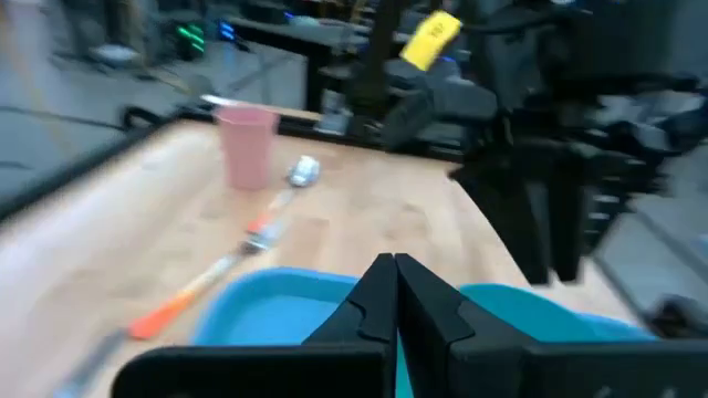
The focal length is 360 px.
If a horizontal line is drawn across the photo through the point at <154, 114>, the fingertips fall below it.
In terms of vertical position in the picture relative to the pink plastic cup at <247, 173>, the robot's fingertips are further down.
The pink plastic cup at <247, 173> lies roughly 44.8 centimetres from the fingertips.
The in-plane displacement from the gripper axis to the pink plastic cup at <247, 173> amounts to 17.1 centimetres left and 8.1 centimetres down.
